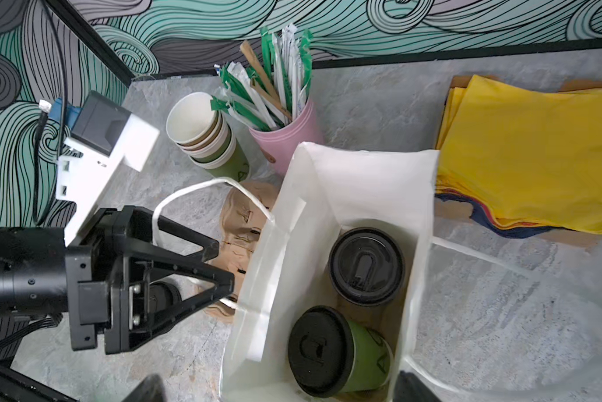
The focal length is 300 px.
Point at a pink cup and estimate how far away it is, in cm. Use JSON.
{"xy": [279, 142], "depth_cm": 43.7}
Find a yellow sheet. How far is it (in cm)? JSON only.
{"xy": [533, 149], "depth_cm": 41.4}
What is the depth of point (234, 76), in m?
0.40
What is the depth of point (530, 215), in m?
0.38
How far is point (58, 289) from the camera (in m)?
0.19
